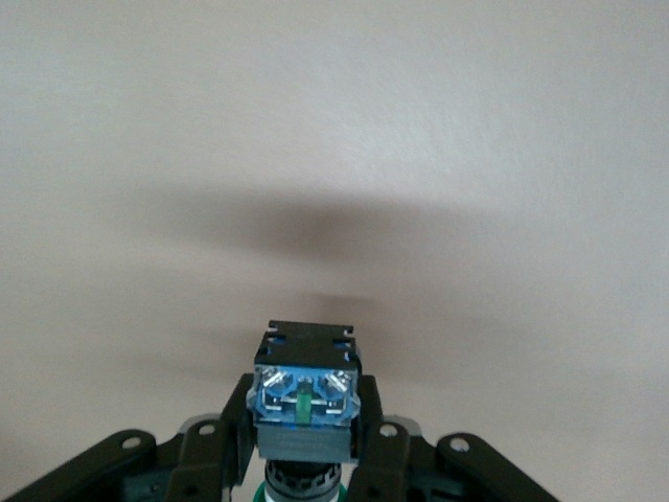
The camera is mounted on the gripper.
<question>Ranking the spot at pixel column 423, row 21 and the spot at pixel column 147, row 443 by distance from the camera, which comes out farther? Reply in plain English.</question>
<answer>Given the spot at pixel column 423, row 21 and the spot at pixel column 147, row 443, the farther one from the lens is the spot at pixel column 423, row 21.</answer>
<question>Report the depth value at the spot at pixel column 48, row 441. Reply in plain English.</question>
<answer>The camera depth at the spot at pixel column 48, row 441 is 26.7cm.</answer>
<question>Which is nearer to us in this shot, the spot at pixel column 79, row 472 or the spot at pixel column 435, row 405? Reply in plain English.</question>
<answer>Between the spot at pixel column 435, row 405 and the spot at pixel column 79, row 472, the nearer to the camera turns out to be the spot at pixel column 79, row 472.</answer>
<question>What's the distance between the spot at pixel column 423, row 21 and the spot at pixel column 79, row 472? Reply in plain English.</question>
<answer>A string stretched from the spot at pixel column 423, row 21 to the spot at pixel column 79, row 472 would measure 22.9cm.</answer>
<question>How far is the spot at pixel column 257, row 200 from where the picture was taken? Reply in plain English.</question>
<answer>The camera sees the spot at pixel column 257, row 200 at a depth of 22.8cm.</answer>
